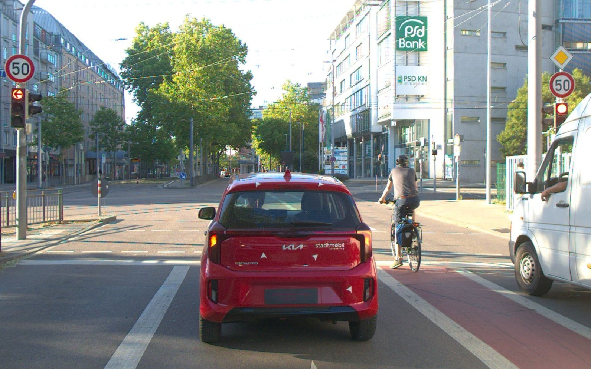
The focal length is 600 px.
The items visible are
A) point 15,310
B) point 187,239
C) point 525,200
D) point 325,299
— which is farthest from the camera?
point 187,239

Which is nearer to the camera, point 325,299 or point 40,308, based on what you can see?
point 325,299

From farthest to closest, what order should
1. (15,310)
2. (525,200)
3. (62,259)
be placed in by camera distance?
1. (62,259)
2. (525,200)
3. (15,310)

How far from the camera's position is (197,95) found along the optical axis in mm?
61841

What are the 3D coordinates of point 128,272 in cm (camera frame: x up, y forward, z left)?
(-125, 898, 249)

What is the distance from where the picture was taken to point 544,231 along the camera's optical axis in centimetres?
757

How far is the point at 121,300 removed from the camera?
23.6ft

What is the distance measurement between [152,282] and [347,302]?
401cm

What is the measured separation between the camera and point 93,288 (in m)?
7.81

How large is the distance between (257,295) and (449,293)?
351 cm

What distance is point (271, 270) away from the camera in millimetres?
5060

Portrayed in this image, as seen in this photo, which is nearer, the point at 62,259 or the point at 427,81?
the point at 62,259

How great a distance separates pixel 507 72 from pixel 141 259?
6002 cm

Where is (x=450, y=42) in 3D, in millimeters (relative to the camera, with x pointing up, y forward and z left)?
(14563, 64282, -16754)

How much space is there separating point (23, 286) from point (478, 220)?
1410 cm

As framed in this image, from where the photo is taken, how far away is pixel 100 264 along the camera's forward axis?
9738 millimetres

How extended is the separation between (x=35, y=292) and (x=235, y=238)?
148 inches

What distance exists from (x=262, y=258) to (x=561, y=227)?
404cm

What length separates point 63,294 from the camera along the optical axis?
7.47 m

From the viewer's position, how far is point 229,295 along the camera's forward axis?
197 inches

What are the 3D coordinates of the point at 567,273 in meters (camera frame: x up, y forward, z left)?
(-1.00, 7.09, -3.21)

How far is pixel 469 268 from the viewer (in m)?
9.80

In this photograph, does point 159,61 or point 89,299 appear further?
point 159,61
